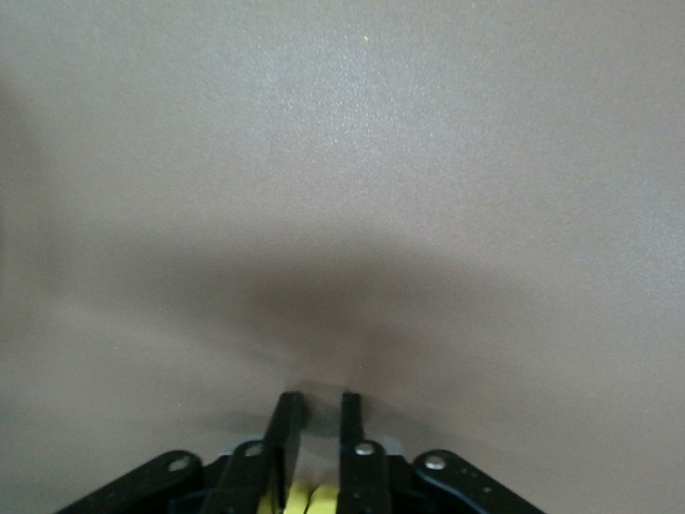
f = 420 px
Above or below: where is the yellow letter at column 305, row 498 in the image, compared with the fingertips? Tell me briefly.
In the image, the yellow letter at column 305, row 498 is below the fingertips.

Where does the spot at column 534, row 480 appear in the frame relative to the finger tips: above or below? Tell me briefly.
In the frame, the spot at column 534, row 480 is below the finger tips.

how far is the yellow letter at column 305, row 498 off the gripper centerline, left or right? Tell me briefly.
I'd say 0.6cm to the left.

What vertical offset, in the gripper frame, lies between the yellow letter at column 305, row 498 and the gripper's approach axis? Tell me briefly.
3.2cm down.

